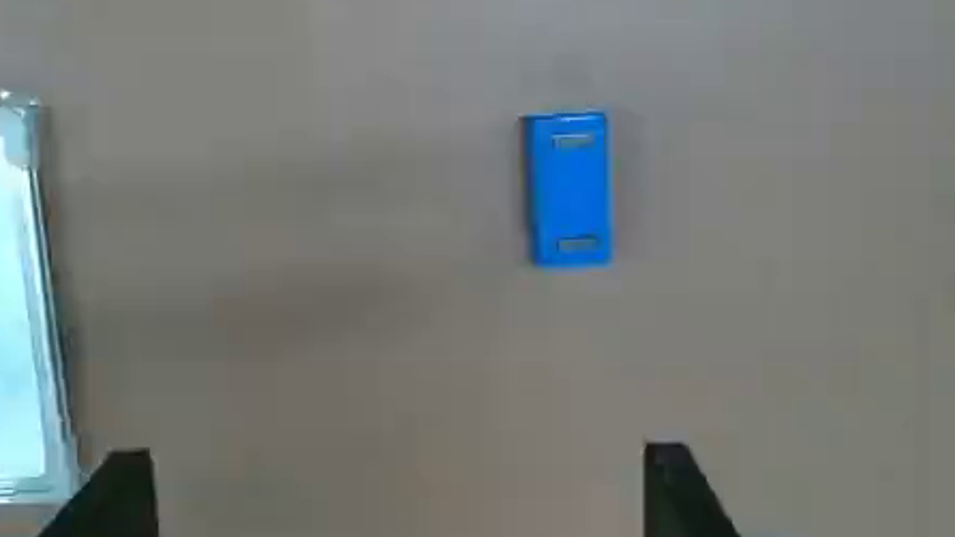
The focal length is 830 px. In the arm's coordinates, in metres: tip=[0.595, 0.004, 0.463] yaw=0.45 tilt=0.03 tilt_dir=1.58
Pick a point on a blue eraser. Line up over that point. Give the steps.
Blue eraser: at (566, 144)
Going straight down, the gripper lands at: (436, 179)
Gap right in the picture ≈ 0.090 m
Gap up in the picture ≈ 0.025 m
Picture right, in the arm's axes = (cos(yaw), sin(yaw)) = (cos(0.45), sin(0.45)) = (0.900, 0.435)
Picture up, in the arm's axes = (-sin(yaw), cos(yaw)) = (-0.435, 0.900)
Move = gap right · picture right + gap up · picture up = 0.090 · (0.900, 0.435) + 0.025 · (-0.435, 0.900) = (0.070, 0.062) m
New position = tip + move = (0.595, 0.004) + (0.070, 0.062) = (0.665, 0.066) m
Length of the move = √(0.070² + 0.062²) = 0.094 m
Lined up to begin with (within 0.02 m)? 0.094 ≥ 0.02, so no
